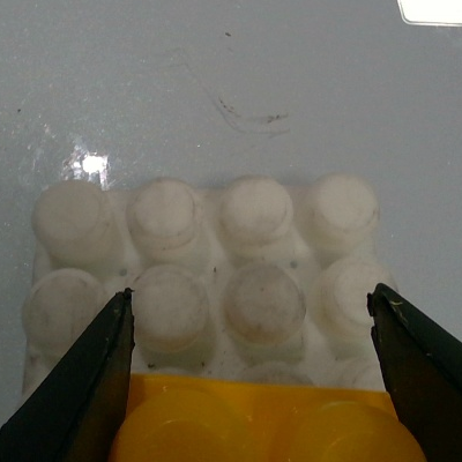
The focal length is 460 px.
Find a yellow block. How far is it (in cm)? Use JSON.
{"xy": [255, 430], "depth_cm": 8.0}
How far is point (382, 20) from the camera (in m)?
0.237
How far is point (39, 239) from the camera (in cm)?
15.2
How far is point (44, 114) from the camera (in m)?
0.202
